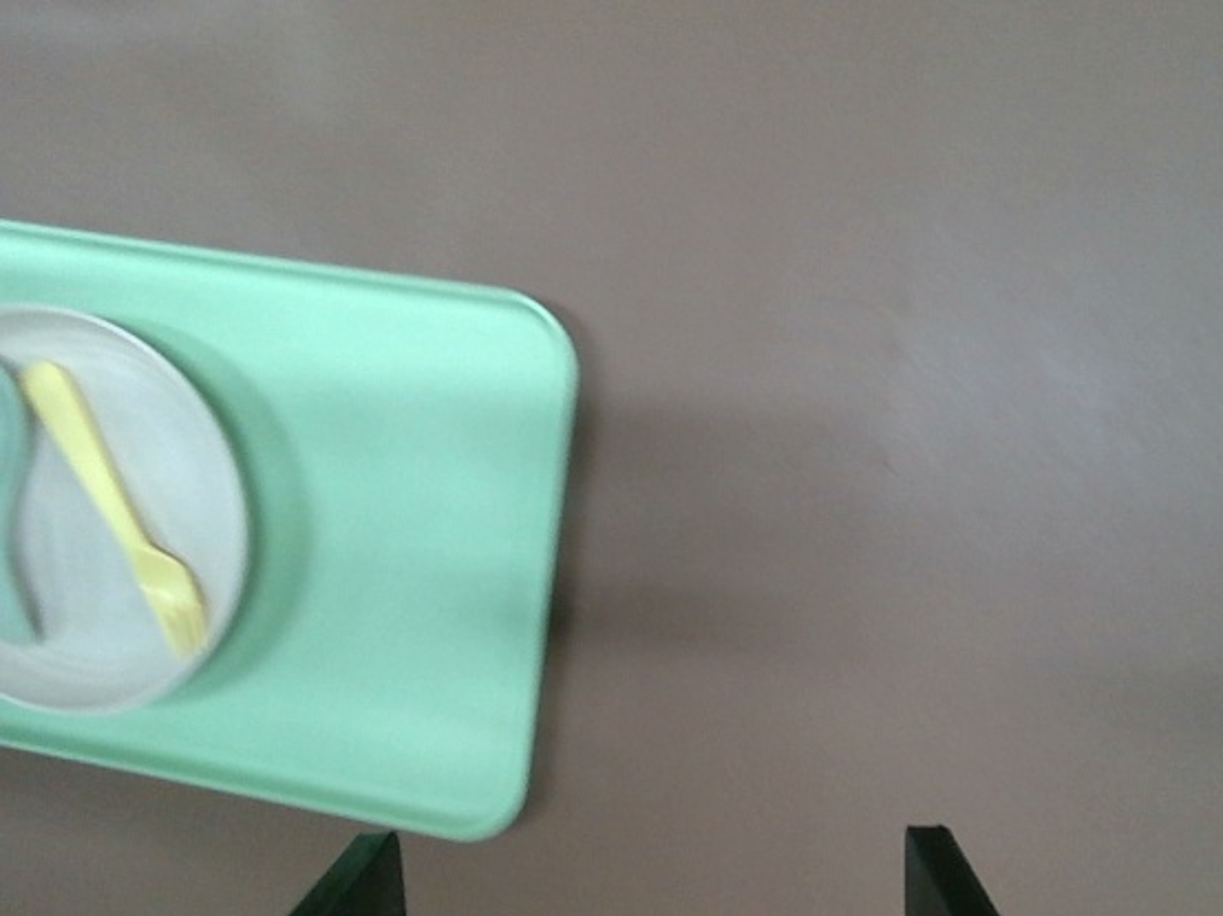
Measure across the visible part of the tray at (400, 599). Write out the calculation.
True size ≈ 27.0 cm
Opposite edges: (225, 789), (297, 264)
Apparent size = √((297 - 225)² + (789 - 264)²) = 530 px
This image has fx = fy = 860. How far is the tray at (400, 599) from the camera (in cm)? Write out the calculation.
Depth = focal length · true size / apparent size = 860 · 27.0 / 530 = 43.8 cm
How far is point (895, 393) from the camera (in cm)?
37.9
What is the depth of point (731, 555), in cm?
39.8
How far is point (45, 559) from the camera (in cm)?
43.4
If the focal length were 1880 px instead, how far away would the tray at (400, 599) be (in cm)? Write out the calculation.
Depth = focal length · true size / apparent size = 1880 · 27.0 / 530 = 95.8 cm
